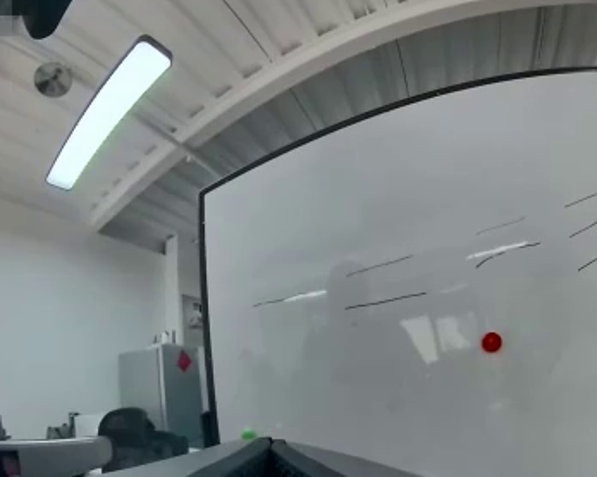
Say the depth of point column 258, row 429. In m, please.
0.471

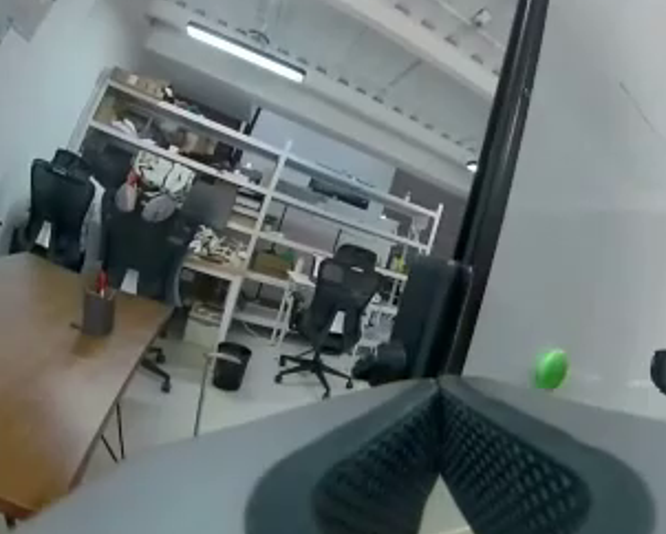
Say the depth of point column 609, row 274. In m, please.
0.253

